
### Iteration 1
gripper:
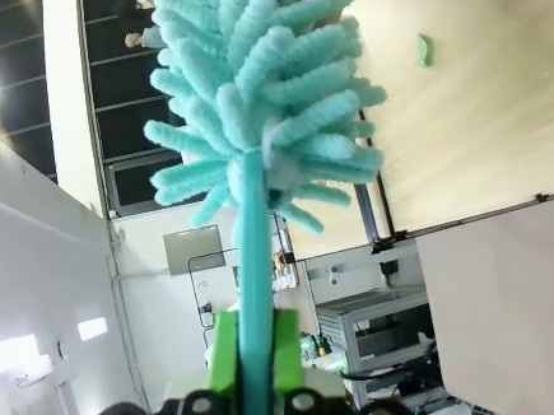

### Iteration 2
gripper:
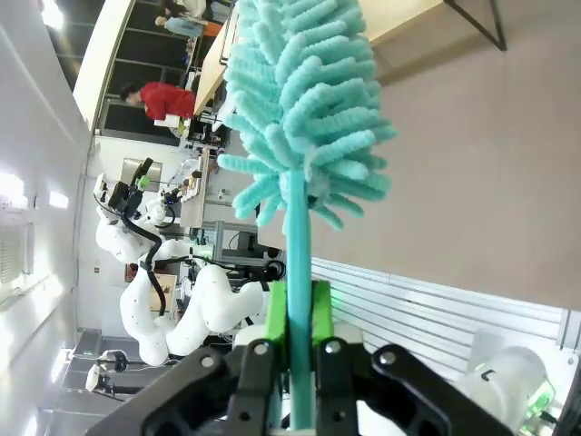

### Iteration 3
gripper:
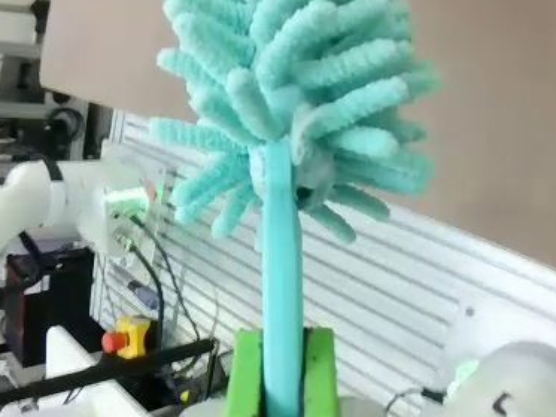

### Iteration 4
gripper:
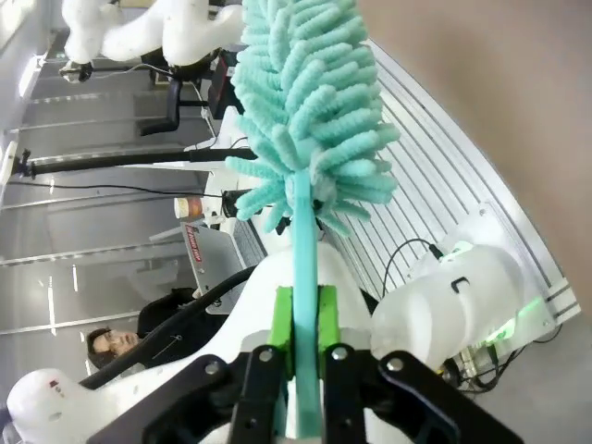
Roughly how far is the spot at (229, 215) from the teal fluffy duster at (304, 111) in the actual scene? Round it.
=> 0.9 metres
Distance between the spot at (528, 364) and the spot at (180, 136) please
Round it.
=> 3.8 metres
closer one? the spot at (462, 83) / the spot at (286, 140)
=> the spot at (286, 140)
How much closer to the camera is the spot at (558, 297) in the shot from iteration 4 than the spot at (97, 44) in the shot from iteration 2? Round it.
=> 4.3 metres
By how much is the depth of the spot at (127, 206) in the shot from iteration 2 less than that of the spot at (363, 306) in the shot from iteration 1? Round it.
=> 1.5 metres
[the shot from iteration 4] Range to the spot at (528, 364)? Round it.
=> 1.0 metres
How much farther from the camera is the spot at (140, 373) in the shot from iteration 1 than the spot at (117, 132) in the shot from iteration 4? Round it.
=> 2.4 metres
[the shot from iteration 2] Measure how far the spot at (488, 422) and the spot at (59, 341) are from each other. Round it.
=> 5.7 metres
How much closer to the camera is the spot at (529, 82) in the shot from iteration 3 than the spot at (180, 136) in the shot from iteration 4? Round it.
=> 3.2 metres
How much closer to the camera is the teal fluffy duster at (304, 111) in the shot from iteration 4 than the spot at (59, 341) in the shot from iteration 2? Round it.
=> 3.9 metres
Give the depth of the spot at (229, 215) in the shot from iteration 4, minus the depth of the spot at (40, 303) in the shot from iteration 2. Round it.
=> -2.1 metres
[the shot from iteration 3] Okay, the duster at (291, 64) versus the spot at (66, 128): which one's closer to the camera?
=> the duster at (291, 64)
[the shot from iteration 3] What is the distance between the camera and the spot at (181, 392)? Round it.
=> 0.9 metres
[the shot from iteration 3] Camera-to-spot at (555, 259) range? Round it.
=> 0.4 metres
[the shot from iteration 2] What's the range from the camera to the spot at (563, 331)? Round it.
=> 0.4 metres
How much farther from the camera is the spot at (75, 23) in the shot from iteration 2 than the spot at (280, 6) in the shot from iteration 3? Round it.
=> 4.1 metres
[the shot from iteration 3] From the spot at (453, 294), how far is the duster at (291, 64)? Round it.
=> 0.5 metres
